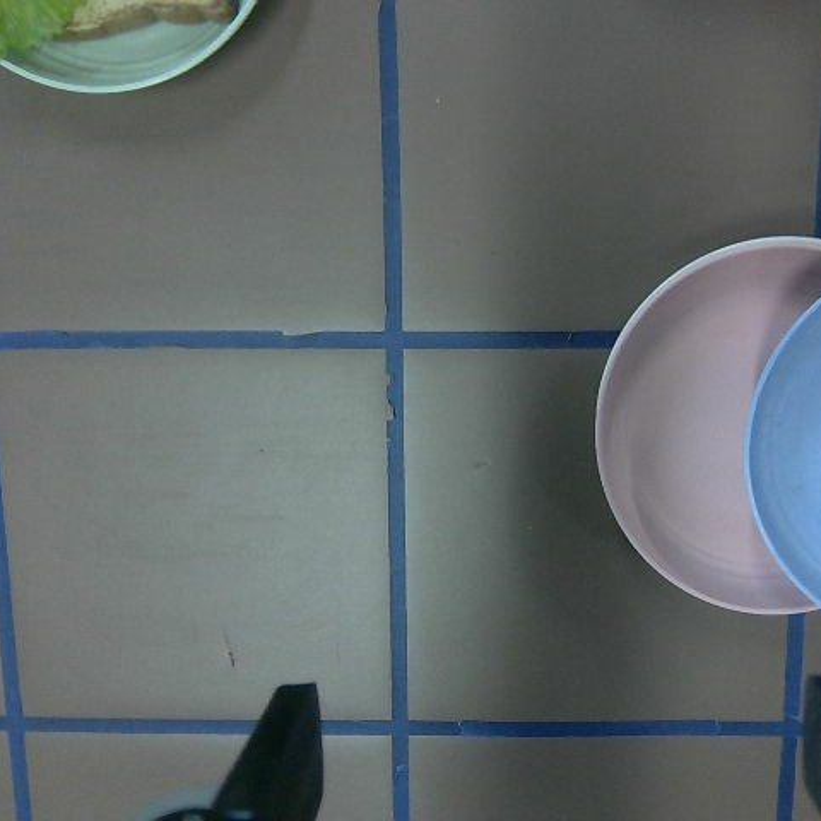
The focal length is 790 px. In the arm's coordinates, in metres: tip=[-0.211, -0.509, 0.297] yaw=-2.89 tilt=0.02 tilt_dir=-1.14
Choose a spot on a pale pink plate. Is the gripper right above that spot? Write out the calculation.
Pale pink plate: pixel (690, 354)
Where the gripper would land: (522, 462)
Offset right in the image ≈ 0.096 m
Offset up in the image ≈ 0.062 m
Image right, in the arm's axes = (cos(yaw), sin(yaw)) = (cos(-2.89), sin(-2.89)) = (-0.969, -0.249)
Image up, in the arm's axes = (-sin(yaw), cos(yaw)) = (0.249, -0.969)
Move = offset right * image right + offset up * image up = 0.096 * (-0.969, -0.249) + 0.062 * (0.249, -0.969) = (-0.078, -0.084) m
New position = tip + move = (-0.211, -0.509) + (-0.078, -0.084) = (-0.289, -0.593) m
Length of the move = sqrt((-0.078)^2 + (-0.084)^2) = 0.115 m
Lined up (within 0.02 m)? 0.115 >= 0.02, so no
